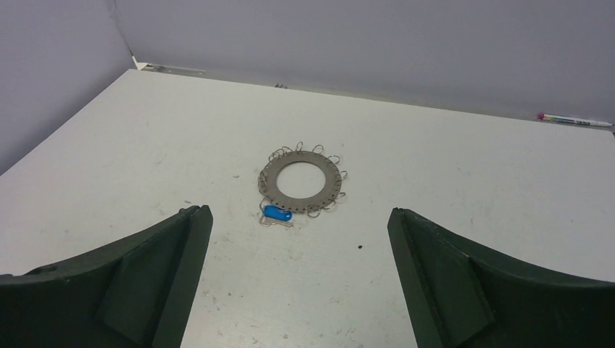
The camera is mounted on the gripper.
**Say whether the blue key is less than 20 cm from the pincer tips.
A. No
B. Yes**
A

